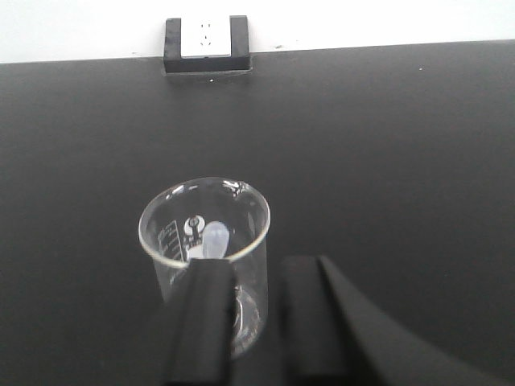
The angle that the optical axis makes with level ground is 38 deg.
